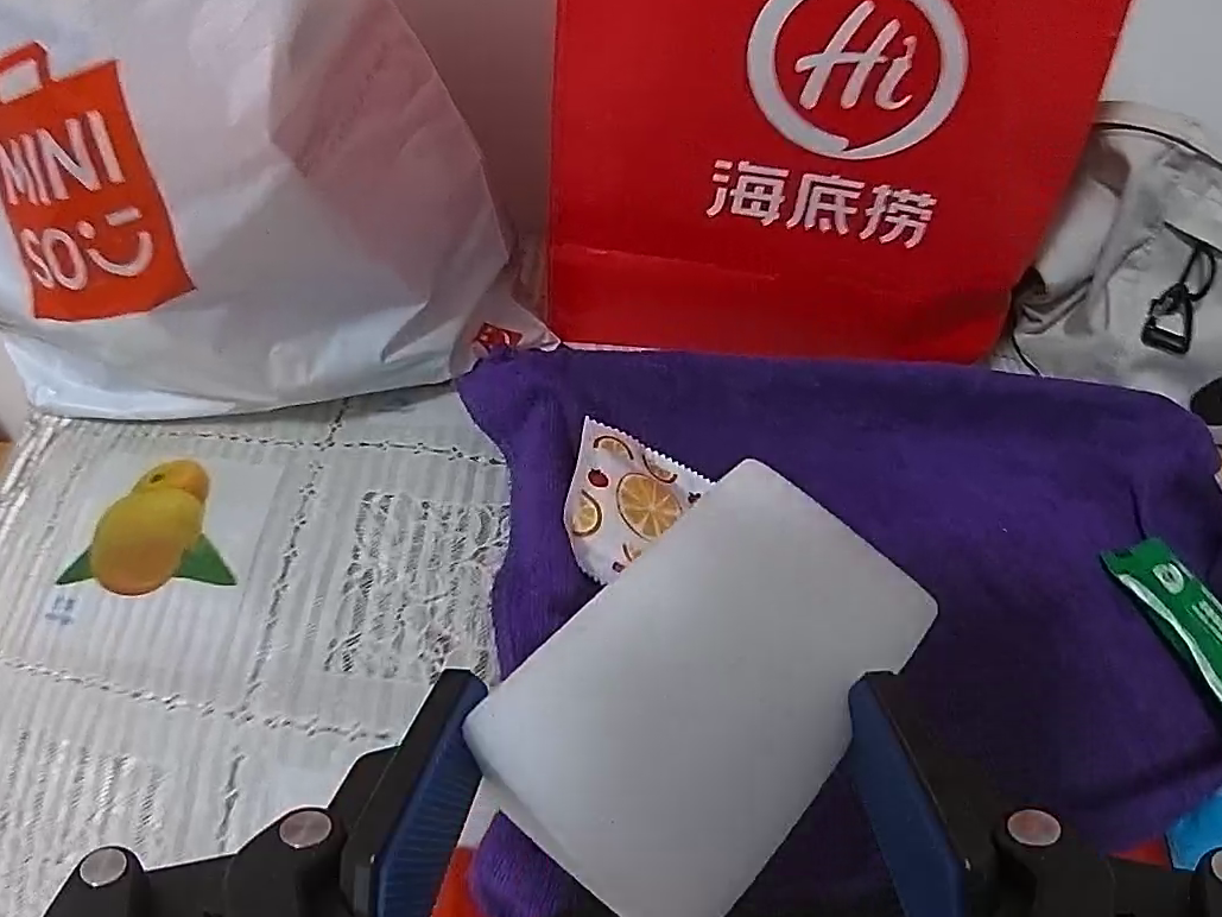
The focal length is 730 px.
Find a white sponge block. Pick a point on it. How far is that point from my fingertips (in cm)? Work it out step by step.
Where the fingertips would meet: at (666, 689), depth ~ 13.1 cm
White sponge block: at (698, 702), depth ~ 11.2 cm
Forward = object depth - fingertip depth = 11.2 - 13.1 = -1.9 cm
Right of the fingertips ~ 0.5 cm
Down from the fingertips ~ -0.3 cm
Straight-line distance = sqrt(forward**2 + right**2 + down**2) = sqrt((-1.9)**2 + 0.5**2 + (-0.3)**2) = 2.0 cm
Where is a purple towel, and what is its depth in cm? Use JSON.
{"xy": [977, 530], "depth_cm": 29.8}
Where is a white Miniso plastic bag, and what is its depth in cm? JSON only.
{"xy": [122, 150], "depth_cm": 15.3}
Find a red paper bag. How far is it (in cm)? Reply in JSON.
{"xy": [835, 67], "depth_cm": 23.5}
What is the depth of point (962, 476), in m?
0.317
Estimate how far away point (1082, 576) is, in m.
0.289
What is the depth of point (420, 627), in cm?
23.6
